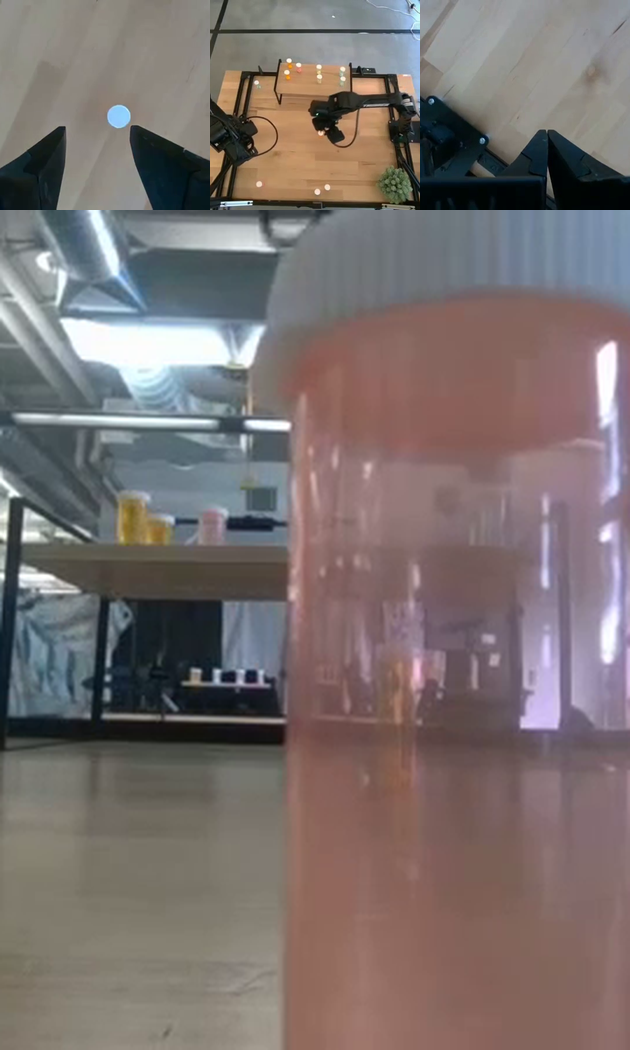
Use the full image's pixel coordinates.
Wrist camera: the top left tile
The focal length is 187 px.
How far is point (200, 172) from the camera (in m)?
0.056
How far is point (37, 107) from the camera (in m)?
0.288
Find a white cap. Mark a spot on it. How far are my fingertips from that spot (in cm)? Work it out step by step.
Where the fingertips would meet: pixel (96, 135), depth: about 10.9 cm
White cap: pixel (118, 115), depth: about 21.6 cm
Ahead = object depth - fingertip depth = 21.6 - 10.9 = 10.7 cm
Right of the fingertips: about 3.6 cm
Down from the fingertips: about -0.4 cm
Total distance = sqrt(ahead^2 + right^2 + down^2) = sqrt(10.7^2 + 3.6^2 + (-0.4)^2) = 11.3 cm
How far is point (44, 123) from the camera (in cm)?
28.7
